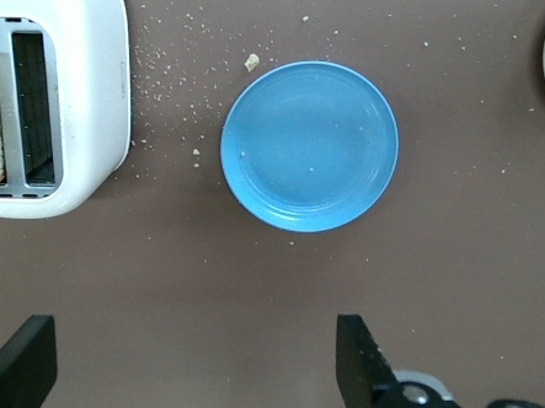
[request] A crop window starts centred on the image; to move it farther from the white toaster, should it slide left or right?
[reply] right
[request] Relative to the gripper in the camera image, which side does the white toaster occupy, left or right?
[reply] left
